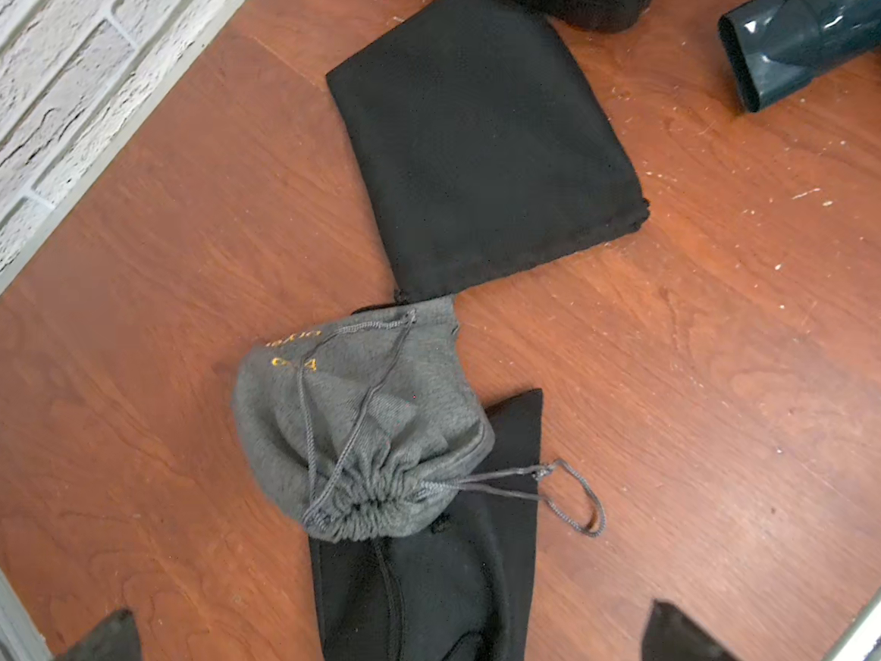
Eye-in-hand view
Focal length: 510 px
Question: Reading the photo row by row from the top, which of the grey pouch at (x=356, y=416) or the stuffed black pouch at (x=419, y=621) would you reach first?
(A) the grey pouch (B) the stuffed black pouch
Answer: (A)

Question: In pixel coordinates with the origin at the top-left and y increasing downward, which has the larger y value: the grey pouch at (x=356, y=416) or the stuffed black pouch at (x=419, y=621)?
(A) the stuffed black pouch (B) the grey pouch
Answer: (A)

